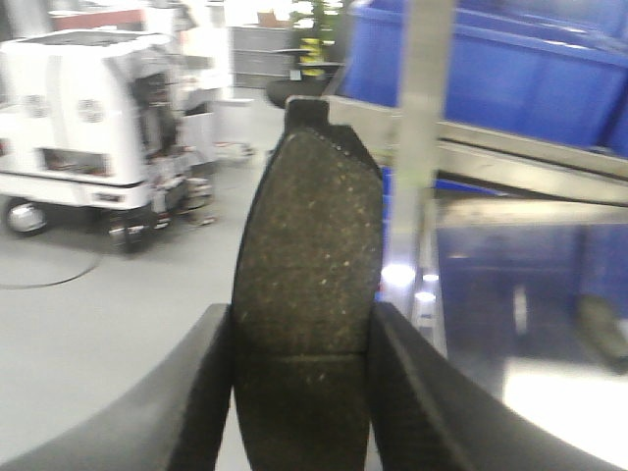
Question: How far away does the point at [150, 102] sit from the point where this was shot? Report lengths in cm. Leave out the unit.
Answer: 198.7

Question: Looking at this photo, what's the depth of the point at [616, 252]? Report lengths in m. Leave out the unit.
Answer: 0.627

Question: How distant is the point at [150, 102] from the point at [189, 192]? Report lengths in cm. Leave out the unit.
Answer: 53.9

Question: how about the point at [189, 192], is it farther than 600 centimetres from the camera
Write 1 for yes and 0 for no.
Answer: 0

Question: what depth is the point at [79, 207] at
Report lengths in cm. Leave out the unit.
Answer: 210.3

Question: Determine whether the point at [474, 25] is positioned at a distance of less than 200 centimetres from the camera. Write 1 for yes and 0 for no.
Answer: 1

